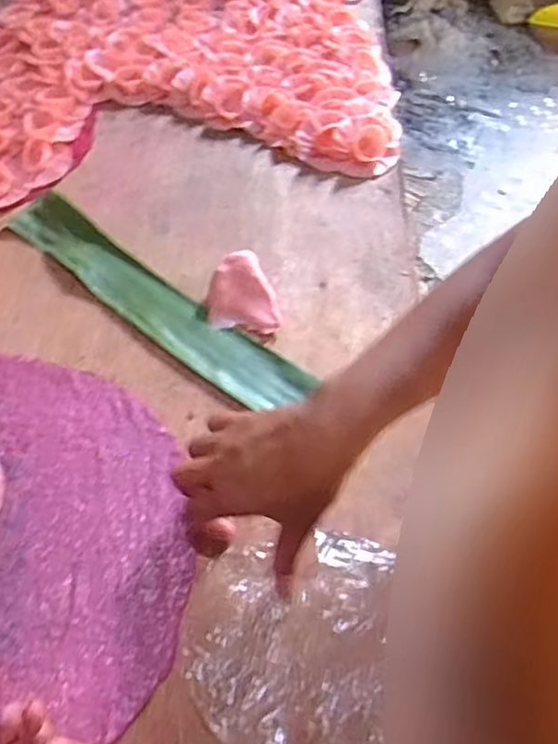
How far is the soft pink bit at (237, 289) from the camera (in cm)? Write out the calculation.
Edge pixels: (245, 249), (245, 332)
True size ≈ 7.9 cm
Size in the image = 332 − 249 = 83 px
Focal length ≈ 650 px
Depth = focal length × true size / size in the image = 650 × 7.9 / 83 = 61.9 cm
